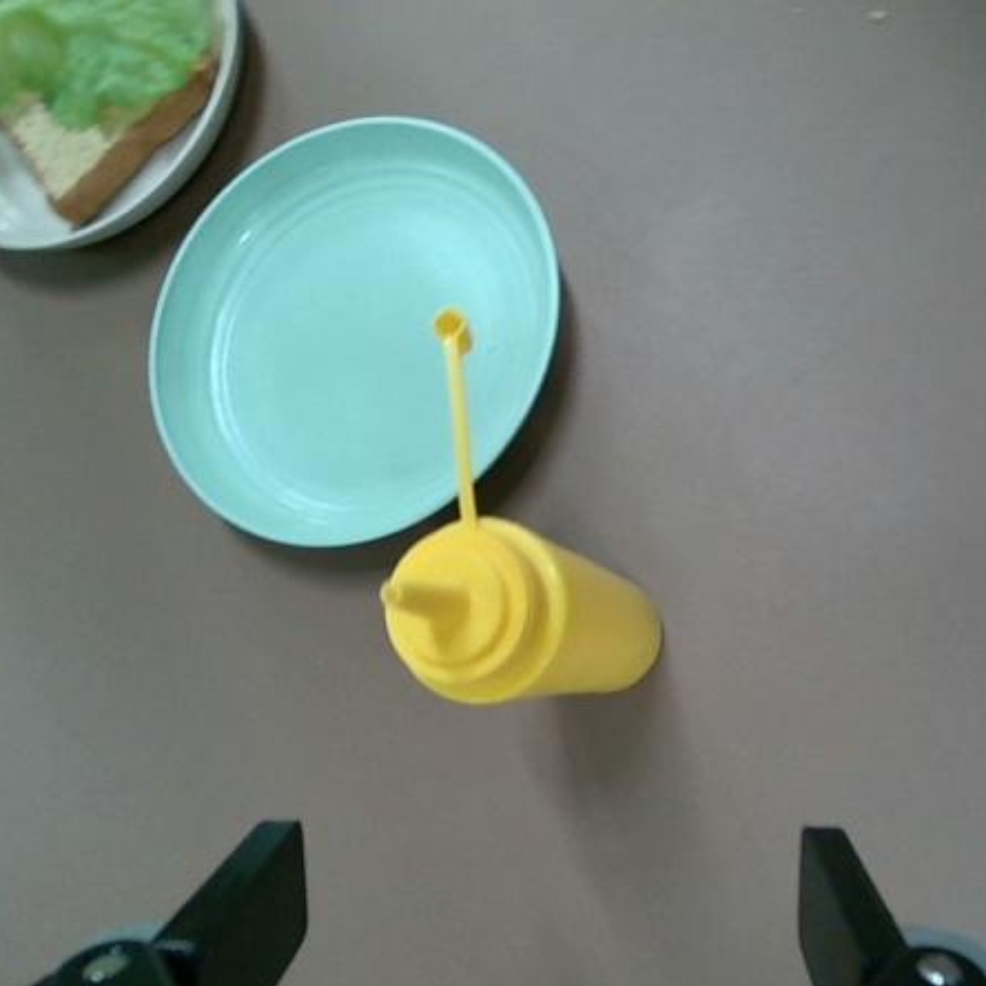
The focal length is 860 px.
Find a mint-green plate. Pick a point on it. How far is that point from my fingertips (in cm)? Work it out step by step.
Where the fingertips would meet: pixel (561, 847), depth ~ 16.4 cm
Mint-green plate: pixel (298, 393), depth ~ 39.7 cm
Forward = object depth - fingertip depth = 39.7 - 16.4 = 23.3 cm
Right of the fingertips ~ -13.7 cm
Down from the fingertips ~ -12.6 cm
Straight-line distance = sqrt(forward**2 + right**2 + down**2) = sqrt(23.3**2 + (-13.7)**2 + (-12.6)**2) = 29.8 cm
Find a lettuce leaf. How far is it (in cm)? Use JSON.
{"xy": [91, 56], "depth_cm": 41.5}
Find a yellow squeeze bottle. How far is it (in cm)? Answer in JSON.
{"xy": [501, 614], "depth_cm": 20.3}
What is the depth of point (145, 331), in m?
0.433
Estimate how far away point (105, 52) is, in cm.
41.8
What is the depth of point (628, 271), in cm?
37.7
